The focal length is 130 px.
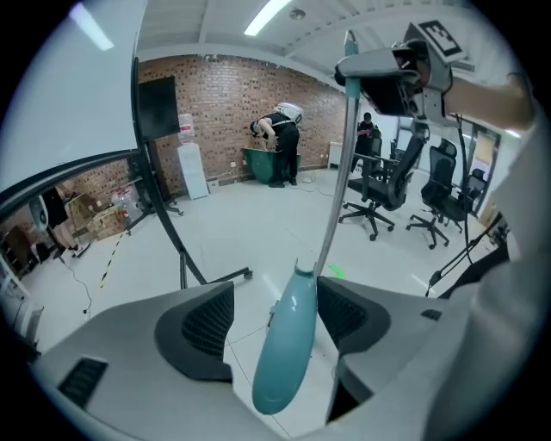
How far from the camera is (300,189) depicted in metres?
2.07

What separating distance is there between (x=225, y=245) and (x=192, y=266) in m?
0.50

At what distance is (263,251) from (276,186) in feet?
4.56

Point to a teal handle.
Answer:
(284, 353)

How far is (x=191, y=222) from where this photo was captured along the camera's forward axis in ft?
4.26

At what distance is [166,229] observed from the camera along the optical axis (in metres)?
0.40

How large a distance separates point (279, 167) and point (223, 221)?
128.1 cm

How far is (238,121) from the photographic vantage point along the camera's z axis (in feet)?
6.11

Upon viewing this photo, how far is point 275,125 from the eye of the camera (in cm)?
166.8

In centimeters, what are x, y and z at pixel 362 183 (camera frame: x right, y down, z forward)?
(81.1, -32.5, 105.6)

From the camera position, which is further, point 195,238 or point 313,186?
point 313,186

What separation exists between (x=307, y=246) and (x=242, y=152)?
182.9 centimetres

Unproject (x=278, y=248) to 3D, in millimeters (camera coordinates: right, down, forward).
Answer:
(23, 240, 1008)

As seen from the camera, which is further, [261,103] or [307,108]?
[307,108]

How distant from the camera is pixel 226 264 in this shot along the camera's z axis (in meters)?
0.87

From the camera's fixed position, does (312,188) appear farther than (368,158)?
Yes

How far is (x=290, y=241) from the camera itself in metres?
1.07

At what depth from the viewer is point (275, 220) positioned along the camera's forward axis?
4.378ft
